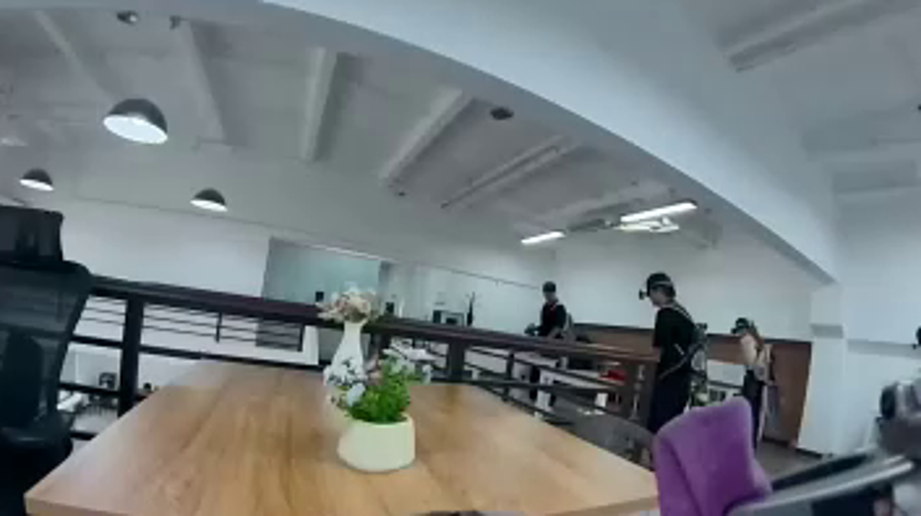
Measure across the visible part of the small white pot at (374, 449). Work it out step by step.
True span ≈ 12.0 cm
Opposite edges: (337, 444), (413, 444)
Span in pixels = 413 - 337 = 76 px
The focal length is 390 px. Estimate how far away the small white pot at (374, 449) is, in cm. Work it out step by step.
Distance from the camera = focal length × true span / span in pixels = 390 × 12.0 / 76 = 61.6 cm
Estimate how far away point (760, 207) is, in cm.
250.4
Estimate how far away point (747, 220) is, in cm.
249.5
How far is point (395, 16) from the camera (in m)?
1.443
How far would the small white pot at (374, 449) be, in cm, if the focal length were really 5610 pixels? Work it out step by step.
Distance from the camera = focal length × true span / span in pixels = 5610 × 12.0 / 76 = 885.8 cm
